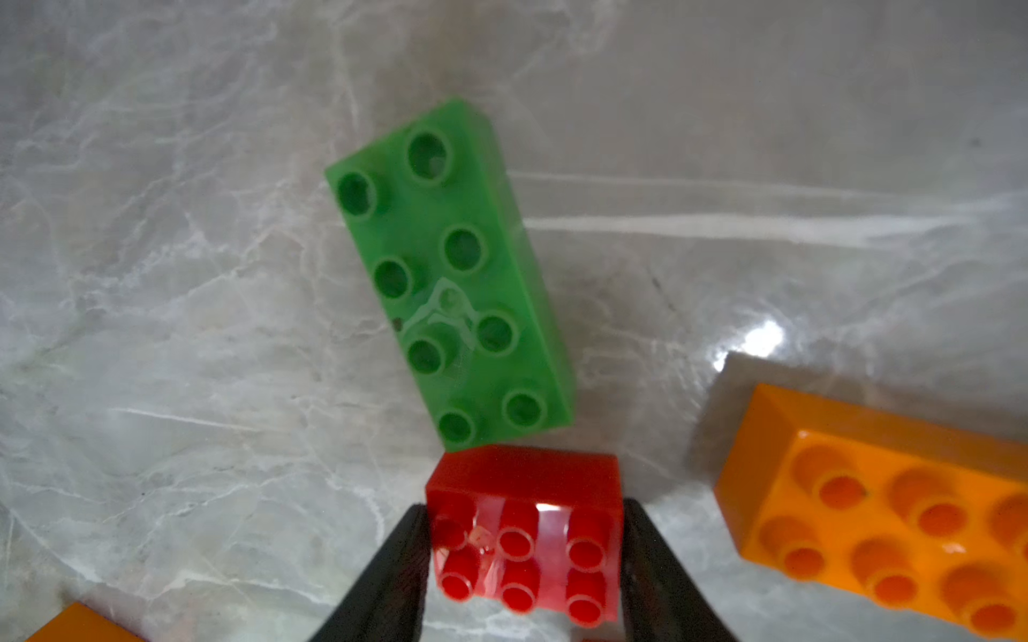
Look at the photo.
If the red lego brick at x=526, y=513 and the orange brick at x=872, y=502 swapped places, which way would the orange brick at x=872, y=502 have to move across the image, left or right?
(A) left
(B) right
Answer: (A)
If the wrist camera rolled 180 degrees about its lens axis, on which side of the orange brick at x=872, y=502 would the red lego brick at x=526, y=513 appear, right or left?
(A) left
(B) right
Answer: (B)
